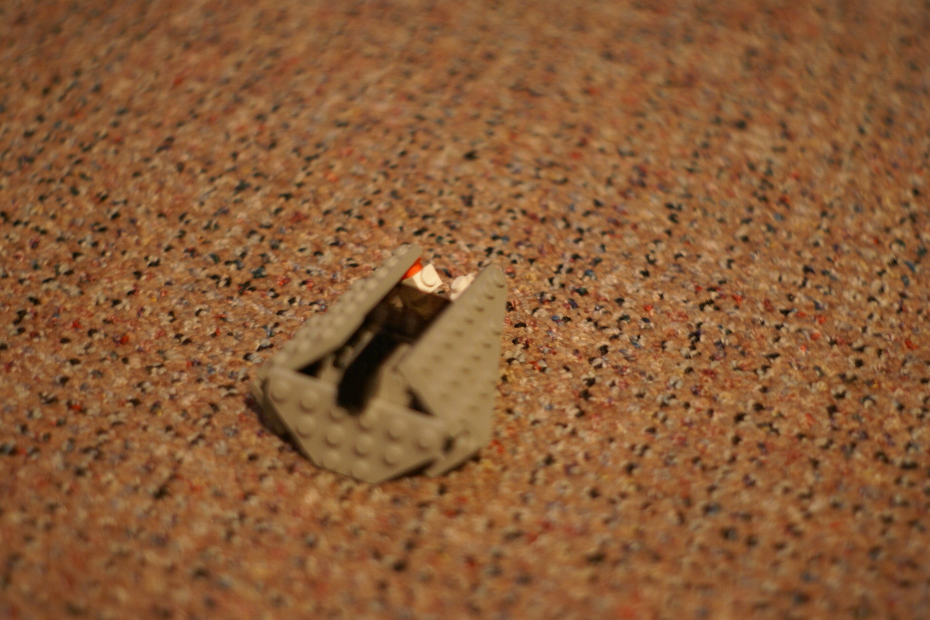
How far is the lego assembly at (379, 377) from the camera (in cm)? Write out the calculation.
Edge pixels: (257, 377), (498, 377)
Real size ~ 6.5 cm
Apparent size = 498 - 257 = 241 px
Focal length ~ 1940 px
Depth = focal length * real size / apparent size = 1940 * 6.5 / 241 = 52.3 cm
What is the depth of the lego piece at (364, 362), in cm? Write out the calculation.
Edge pixels: (257, 374), (498, 372)
Real size ~ 6.5 cm
Apparent size = sqrt((498 - 257)**2 + (374 - 372)**2) = 241 px
Depth = focal length * real size / apparent size = 1940 * 6.5 / 241 = 52.3 cm
